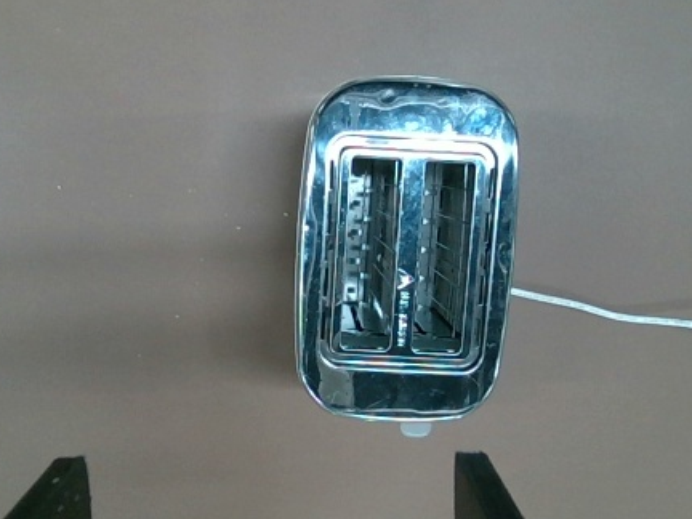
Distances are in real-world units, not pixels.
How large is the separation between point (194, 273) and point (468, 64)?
0.34 m

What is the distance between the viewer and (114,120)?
0.60 meters

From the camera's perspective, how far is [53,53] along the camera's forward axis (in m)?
0.58

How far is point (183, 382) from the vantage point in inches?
25.12

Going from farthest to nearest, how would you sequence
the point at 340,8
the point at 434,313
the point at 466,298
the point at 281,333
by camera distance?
1. the point at 281,333
2. the point at 340,8
3. the point at 434,313
4. the point at 466,298

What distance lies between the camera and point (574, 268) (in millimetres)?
647

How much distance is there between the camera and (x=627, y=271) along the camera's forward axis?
0.65 meters

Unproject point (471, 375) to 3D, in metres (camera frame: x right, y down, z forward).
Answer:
(0.092, 0.085, 0.464)

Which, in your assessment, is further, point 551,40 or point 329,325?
point 551,40

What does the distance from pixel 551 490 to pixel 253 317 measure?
369mm

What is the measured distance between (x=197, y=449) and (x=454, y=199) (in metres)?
0.38

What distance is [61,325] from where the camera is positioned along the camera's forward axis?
2.037 feet

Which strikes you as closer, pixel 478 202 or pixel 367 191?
pixel 478 202

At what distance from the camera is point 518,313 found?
2.132 feet

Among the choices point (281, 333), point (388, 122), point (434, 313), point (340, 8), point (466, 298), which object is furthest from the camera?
point (281, 333)

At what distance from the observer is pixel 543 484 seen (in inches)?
26.74

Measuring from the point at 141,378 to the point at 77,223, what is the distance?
172mm

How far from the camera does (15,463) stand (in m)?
0.64

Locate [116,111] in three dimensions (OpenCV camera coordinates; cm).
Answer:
(-22.7, -14.6, 59.5)

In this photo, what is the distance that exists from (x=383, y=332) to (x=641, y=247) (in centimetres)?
32.3

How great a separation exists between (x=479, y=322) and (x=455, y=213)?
0.09 m

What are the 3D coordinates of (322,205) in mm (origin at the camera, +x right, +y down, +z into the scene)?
(-17, -38, 440)
